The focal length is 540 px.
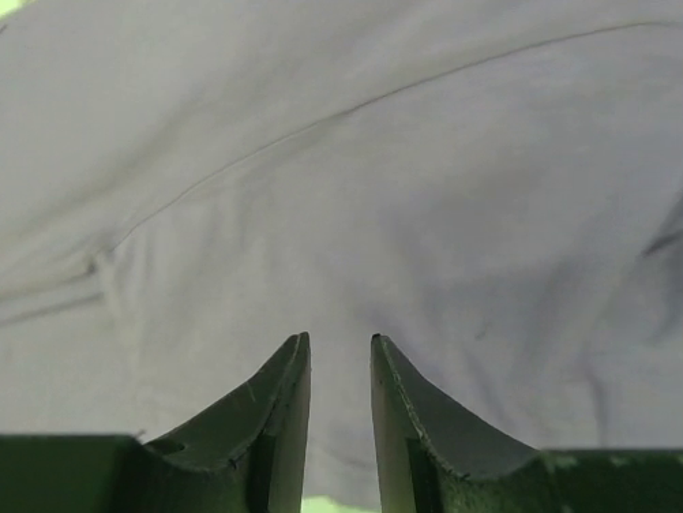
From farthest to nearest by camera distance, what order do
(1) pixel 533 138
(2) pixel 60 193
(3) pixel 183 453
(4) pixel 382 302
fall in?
(2) pixel 60 193 → (4) pixel 382 302 → (1) pixel 533 138 → (3) pixel 183 453

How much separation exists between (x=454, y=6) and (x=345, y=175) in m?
0.068

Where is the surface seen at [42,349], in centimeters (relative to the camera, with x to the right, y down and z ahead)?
(-14.5, 4.6, 25.8)

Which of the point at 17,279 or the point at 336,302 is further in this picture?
the point at 17,279

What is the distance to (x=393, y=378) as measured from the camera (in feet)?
0.350

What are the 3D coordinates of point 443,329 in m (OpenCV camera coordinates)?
(0.039, 0.028, 0.203)

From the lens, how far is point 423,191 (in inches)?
7.73

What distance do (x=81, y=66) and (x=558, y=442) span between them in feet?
0.799

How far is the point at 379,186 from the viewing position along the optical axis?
0.201 m

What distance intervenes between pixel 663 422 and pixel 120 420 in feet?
0.760

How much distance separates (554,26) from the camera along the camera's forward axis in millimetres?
176

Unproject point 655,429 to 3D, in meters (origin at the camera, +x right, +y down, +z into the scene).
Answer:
(0.113, 0.062, 0.187)

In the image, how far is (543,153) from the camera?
7.20 inches

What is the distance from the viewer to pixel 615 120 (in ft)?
0.575

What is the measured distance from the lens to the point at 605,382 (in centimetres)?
19.0

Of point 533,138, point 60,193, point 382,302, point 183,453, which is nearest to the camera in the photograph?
point 183,453

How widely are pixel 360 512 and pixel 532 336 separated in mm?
108

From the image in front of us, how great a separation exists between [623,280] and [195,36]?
0.181 m

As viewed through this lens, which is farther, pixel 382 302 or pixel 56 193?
pixel 56 193

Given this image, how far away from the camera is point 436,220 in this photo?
197mm

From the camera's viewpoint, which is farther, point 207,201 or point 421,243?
point 207,201

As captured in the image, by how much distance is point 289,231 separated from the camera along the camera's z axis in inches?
8.41

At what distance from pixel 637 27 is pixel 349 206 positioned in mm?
110
